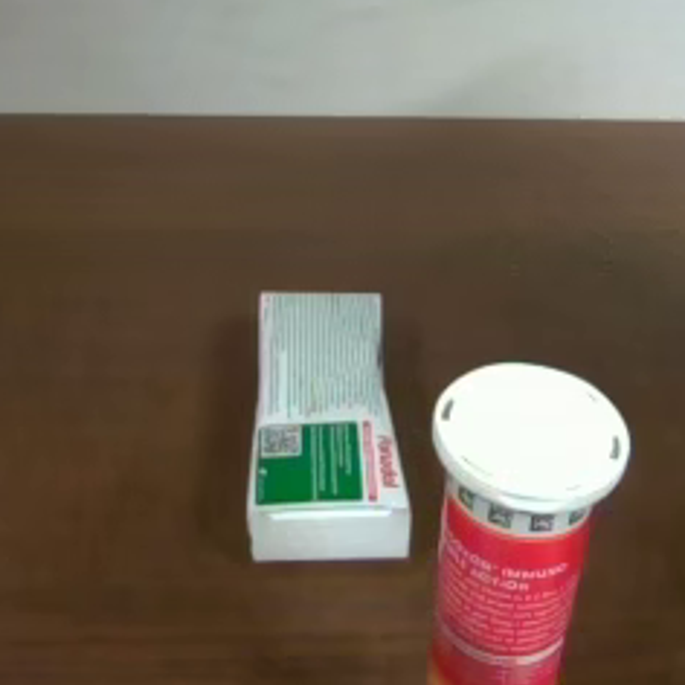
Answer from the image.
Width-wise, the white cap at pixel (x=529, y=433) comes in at 33 millimeters.
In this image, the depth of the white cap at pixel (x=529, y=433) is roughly 162 millimeters.
